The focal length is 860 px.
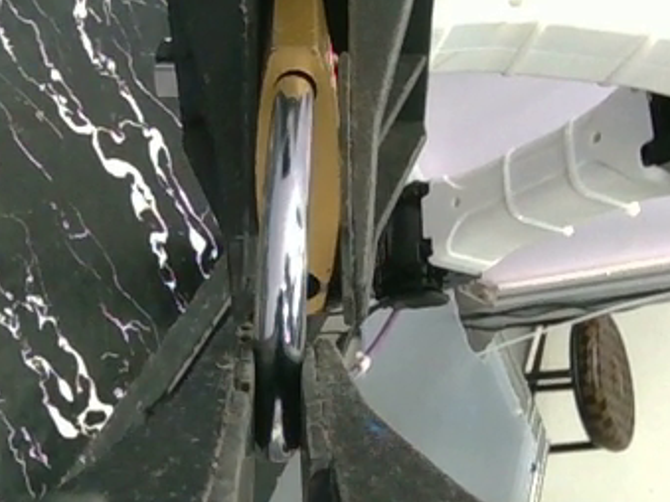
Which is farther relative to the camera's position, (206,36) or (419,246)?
(419,246)

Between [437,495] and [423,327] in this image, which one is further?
[423,327]

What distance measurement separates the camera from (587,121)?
0.526 metres

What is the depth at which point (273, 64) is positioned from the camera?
0.533ft

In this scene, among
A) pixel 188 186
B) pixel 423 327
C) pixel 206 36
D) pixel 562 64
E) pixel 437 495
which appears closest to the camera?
pixel 437 495

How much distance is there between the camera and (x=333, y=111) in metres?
0.171

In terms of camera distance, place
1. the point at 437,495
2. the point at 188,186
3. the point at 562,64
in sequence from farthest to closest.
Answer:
the point at 188,186, the point at 562,64, the point at 437,495

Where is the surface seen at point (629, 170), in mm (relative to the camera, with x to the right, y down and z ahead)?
(169, -46, 501)

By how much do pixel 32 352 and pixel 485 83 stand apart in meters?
0.590

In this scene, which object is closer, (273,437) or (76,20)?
(273,437)

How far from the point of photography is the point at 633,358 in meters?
2.827

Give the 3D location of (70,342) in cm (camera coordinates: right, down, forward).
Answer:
(-15.3, 5.3, 48.6)

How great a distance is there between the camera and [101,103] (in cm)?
54.3

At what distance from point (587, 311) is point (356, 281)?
83.1 centimetres

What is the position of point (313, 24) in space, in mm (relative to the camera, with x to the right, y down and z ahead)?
(-5, -45, 170)

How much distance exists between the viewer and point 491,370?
3.490 feet

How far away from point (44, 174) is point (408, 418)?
1.553 feet

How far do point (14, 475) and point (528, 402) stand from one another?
2.822 feet

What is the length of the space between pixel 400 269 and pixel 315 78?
0.488 meters

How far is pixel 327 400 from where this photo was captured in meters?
0.106

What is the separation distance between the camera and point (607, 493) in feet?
8.621

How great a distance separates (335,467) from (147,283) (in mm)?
482

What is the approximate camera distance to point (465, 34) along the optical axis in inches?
14.12
